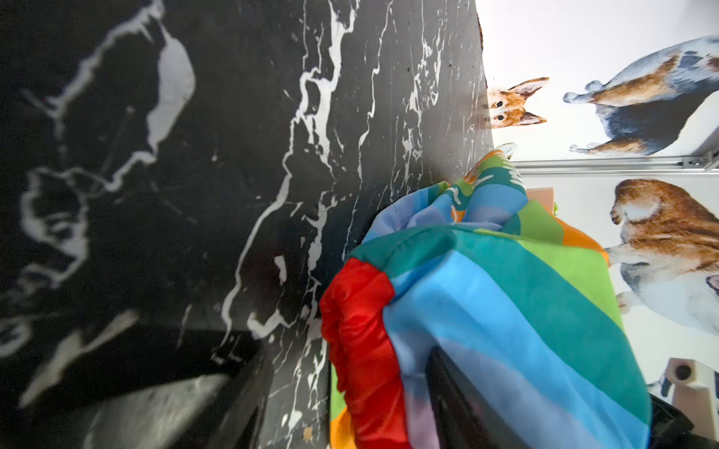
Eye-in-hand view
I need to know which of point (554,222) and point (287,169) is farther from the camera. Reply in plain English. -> Between point (287,169) and point (554,222), the one that lies farther from the camera is point (554,222).
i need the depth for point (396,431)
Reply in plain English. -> The depth at point (396,431) is 3.3 inches.
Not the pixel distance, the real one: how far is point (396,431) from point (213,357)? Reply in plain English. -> From point (396,431) to point (213,357) it is 2.5 inches.
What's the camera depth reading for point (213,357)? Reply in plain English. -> Seen from the camera, point (213,357) lies at a depth of 3.1 inches.
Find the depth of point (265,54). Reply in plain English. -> From where the picture was taken, point (265,54) is about 3.4 inches away.
